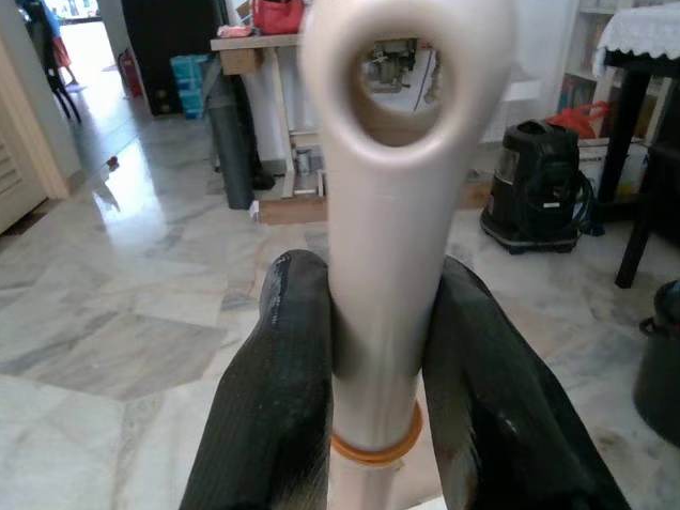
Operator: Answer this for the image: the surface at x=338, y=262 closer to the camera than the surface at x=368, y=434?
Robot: yes
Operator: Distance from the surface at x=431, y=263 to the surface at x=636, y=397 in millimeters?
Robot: 1126 millimeters
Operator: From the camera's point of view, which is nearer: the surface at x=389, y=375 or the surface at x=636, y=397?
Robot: the surface at x=389, y=375
